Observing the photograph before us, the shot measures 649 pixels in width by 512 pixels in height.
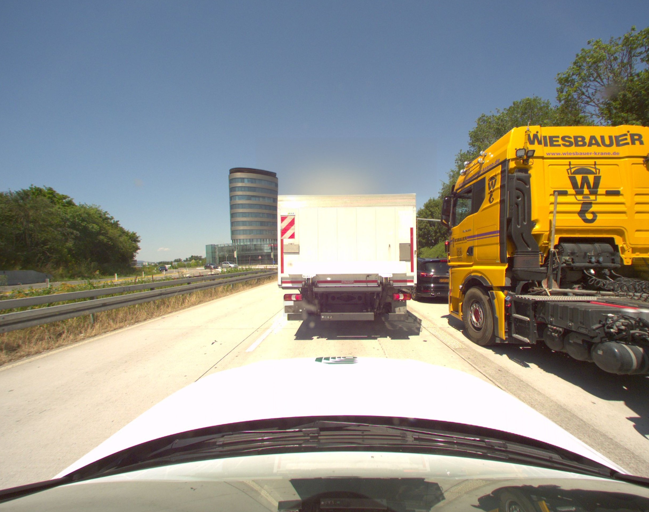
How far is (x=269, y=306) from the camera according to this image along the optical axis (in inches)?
347

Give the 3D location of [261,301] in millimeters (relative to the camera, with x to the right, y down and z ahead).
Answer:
(-2456, 1737, 10050)

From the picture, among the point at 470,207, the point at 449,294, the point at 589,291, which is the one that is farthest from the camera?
the point at 449,294

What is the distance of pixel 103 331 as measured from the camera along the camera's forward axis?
5.85 meters

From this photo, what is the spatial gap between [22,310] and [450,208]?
31.2 feet

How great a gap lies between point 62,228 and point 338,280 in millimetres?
34546

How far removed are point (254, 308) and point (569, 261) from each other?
7875 millimetres

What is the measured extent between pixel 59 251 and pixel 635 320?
39885mm

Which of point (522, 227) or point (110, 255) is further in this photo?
point (110, 255)

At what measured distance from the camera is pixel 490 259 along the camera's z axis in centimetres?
423

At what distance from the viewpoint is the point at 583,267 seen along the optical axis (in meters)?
3.76

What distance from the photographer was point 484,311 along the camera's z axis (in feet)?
14.0

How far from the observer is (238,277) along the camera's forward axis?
46.9 feet

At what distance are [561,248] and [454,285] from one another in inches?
77.3

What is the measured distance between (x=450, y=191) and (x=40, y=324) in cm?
880

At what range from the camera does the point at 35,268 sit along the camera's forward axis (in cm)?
2345

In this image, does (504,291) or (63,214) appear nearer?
(504,291)

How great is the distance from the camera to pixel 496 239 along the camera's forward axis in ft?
13.3

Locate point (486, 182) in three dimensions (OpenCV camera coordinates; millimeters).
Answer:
(2831, -1273, 4427)

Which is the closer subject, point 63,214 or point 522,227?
point 522,227

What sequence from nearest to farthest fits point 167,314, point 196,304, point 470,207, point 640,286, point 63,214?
point 640,286 < point 470,207 < point 167,314 < point 196,304 < point 63,214

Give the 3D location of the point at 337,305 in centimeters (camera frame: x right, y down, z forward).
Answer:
(27, 103, 532)

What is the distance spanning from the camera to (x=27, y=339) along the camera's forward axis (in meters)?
4.91
